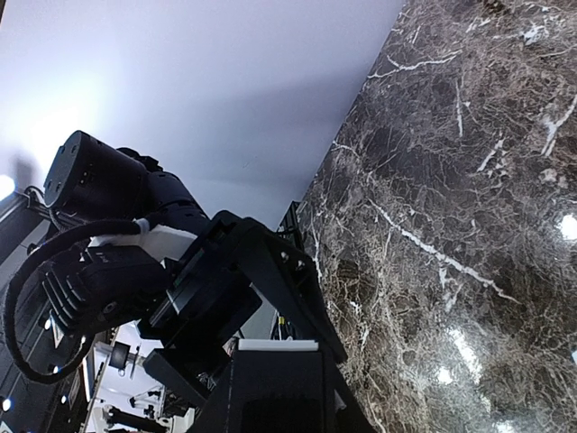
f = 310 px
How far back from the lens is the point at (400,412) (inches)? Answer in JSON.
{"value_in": 9.0}
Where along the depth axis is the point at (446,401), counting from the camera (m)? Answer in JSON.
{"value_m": 0.192}
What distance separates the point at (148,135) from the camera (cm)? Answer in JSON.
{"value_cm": 66.6}
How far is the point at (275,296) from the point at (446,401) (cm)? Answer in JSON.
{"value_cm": 18.0}
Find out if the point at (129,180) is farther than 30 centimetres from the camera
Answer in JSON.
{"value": false}
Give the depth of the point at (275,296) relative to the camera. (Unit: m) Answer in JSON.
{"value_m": 0.147}
